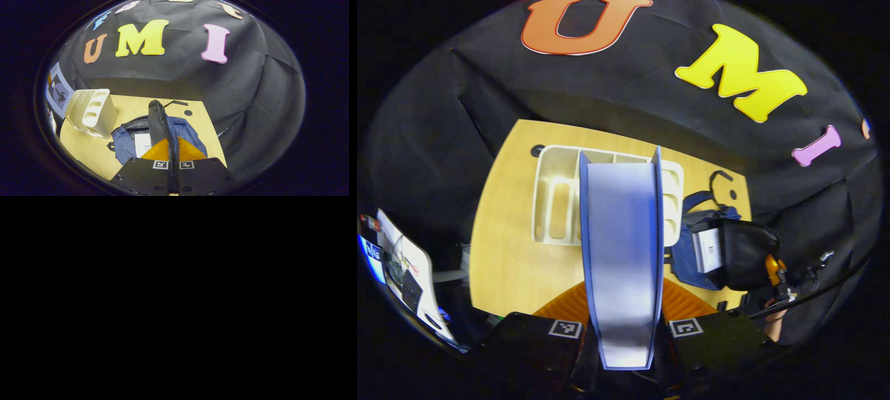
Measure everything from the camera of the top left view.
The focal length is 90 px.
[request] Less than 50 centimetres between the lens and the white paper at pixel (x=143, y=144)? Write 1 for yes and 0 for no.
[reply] 1
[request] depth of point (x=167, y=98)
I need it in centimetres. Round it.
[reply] 69
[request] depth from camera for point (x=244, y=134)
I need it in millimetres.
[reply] 528
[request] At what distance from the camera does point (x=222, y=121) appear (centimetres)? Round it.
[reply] 72
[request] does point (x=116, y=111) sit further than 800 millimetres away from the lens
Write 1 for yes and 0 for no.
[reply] 0
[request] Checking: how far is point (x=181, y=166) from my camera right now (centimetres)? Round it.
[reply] 6
